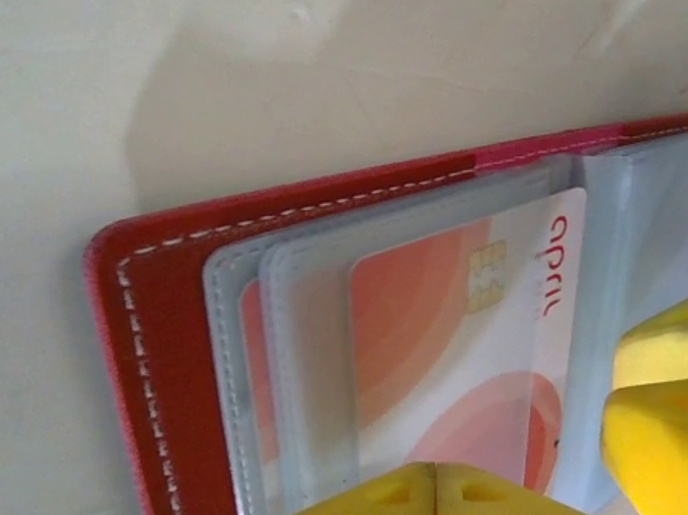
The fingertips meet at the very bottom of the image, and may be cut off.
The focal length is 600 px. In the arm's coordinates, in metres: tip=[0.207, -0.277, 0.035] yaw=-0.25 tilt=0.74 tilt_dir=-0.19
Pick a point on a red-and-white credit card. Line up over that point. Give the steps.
Red-and-white credit card: pixel (457, 350)
Going straight down, the gripper lands at: (400, 465)
Gap right in the picture: about 0.012 m
Gap up in the picture: about 0.017 m
Picture right, in the arm's axes = (cos(yaw), sin(yaw)) = (cos(-0.25), sin(-0.25)) = (0.969, -0.247)
Picture up, in the arm's axes = (-sin(yaw), cos(yaw)) = (0.247, 0.969)
Move = gap right * picture right + gap up * picture up = 0.012 * (0.969, -0.247) + 0.017 * (0.247, 0.969) = (0.016, 0.014) m
New position = tip + move = (0.207, -0.277) + (0.016, 0.014) = (0.223, -0.263) m
Distance to move = sqrt(0.016^2 + 0.014^2) = 0.021 m
Lined up before the move (within 0.02 m)? 0.021 >= 0.02, so no
